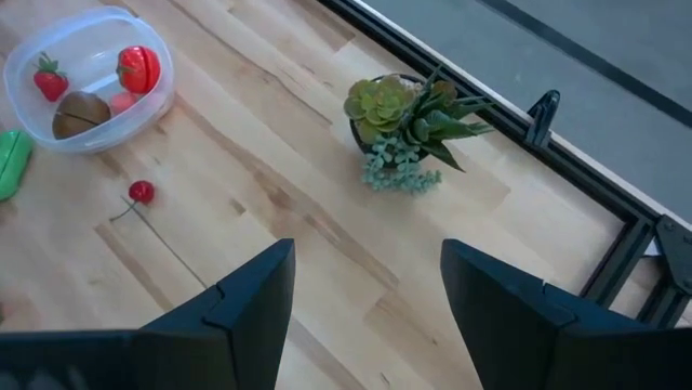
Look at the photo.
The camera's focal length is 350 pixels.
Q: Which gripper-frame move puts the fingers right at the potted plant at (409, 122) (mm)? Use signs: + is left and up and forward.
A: [-50, 3, 241]
